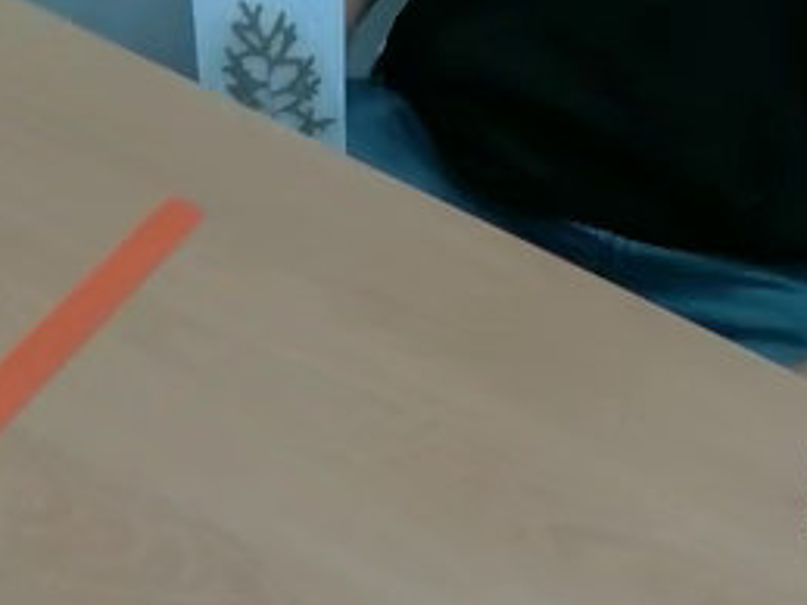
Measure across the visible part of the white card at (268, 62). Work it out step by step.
True span: about 9.7 cm
Edges: (197, 62), (344, 62)
Span in the image = 344 - 197 = 147 px
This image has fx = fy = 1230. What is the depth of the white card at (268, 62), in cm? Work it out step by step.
Distance from the camera = focal length * true span / span in the image = 1230 * 9.7 / 147 = 81.2 cm
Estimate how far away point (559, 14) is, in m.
0.810
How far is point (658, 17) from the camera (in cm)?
79.6
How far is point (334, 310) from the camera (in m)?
0.597
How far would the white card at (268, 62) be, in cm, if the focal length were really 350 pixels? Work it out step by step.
Distance from the camera = focal length * true span / span in the image = 350 * 9.7 / 147 = 23.1 cm
